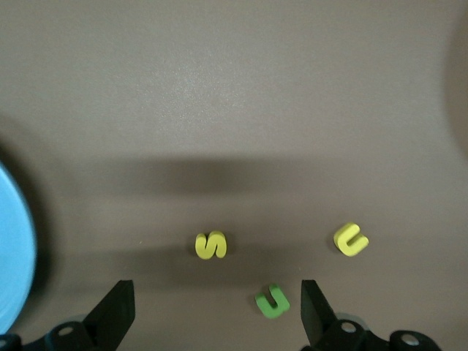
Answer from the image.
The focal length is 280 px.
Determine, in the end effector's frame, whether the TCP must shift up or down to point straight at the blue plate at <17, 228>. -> Up.
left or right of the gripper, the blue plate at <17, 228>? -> Left.
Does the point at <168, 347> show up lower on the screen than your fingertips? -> Yes.
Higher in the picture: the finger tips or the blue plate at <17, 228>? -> The blue plate at <17, 228>.
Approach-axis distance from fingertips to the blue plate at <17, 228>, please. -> 32 millimeters.
